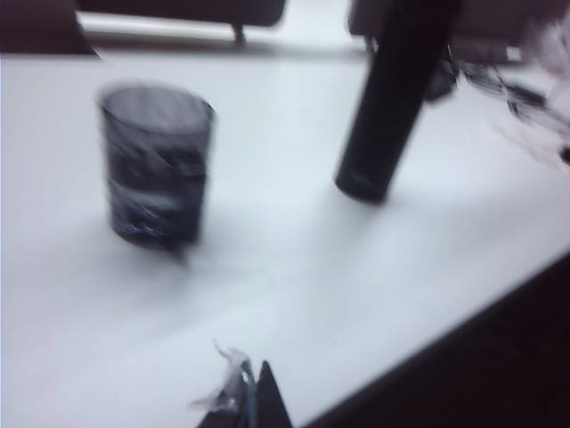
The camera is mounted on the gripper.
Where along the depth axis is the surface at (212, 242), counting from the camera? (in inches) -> About 13 inches.
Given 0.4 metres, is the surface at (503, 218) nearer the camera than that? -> No.
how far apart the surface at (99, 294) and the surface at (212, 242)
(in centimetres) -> About 9 centimetres.
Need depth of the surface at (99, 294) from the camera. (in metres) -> About 0.27 metres.
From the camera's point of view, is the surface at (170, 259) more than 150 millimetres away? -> Yes.
